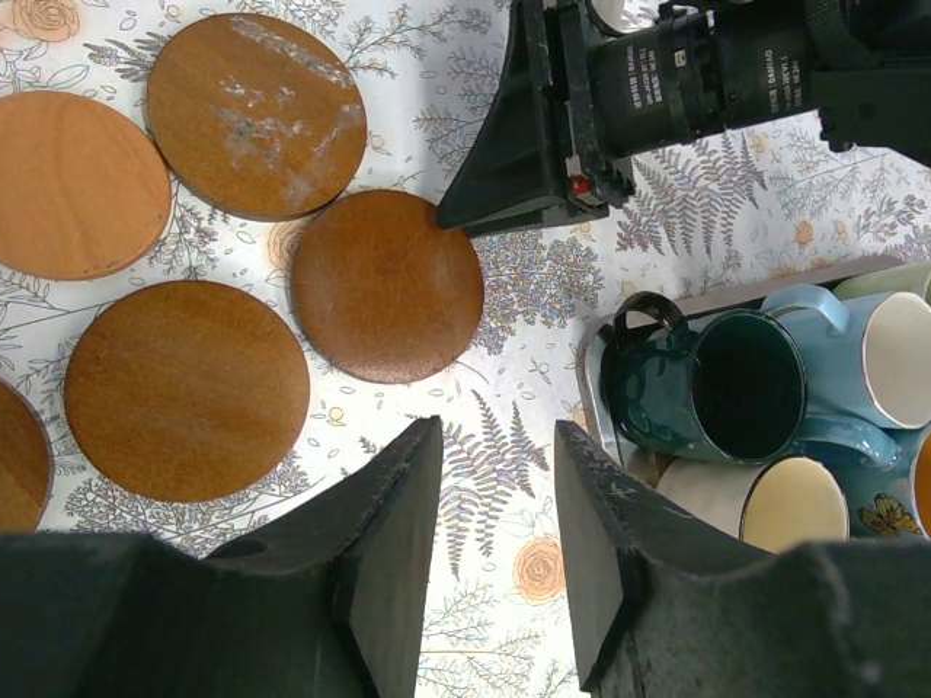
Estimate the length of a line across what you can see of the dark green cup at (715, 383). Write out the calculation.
True size ~ 12.0 cm
Edges: (607, 364), (806, 399)
Size in pixels = sqrt((806 - 607)**2 + (399 - 364)**2) = 202 px
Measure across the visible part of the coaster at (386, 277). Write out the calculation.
True size ~ 10.7 cm
Edges: (318, 219), (456, 357)
Size in pixels = sqrt((456 - 318)**2 + (357 - 219)**2) = 195 px
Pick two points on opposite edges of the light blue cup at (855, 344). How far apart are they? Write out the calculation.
True size ~ 6.9 cm
Edges: (851, 413), (859, 297)
Size in pixels = sqrt((859 - 851)**2 + (413 - 297)**2) = 116 px
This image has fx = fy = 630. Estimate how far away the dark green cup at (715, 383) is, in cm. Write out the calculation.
Depth = focal length * true size / size in pixels = 630 * 12.0 / 202 = 37.4 cm
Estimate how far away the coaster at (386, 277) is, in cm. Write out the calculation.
Depth = focal length * true size / size in pixels = 630 * 10.7 / 195 = 34.6 cm
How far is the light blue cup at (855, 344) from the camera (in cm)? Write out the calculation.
Depth = focal length * true size / size in pixels = 630 * 6.9 / 116 = 37.5 cm
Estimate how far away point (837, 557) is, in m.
0.034
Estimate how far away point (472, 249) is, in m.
0.372
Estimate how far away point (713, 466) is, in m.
0.383
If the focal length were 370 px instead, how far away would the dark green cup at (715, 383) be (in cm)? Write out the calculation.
Depth = focal length * true size / size in pixels = 370 * 12.0 / 202 = 22.0 cm
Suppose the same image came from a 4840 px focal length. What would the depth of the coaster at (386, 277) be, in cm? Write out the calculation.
Depth = focal length * true size / size in pixels = 4840 * 10.7 / 195 = 265.6 cm
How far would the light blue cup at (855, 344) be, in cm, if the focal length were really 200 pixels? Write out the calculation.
Depth = focal length * true size / size in pixels = 200 * 6.9 / 116 = 11.9 cm
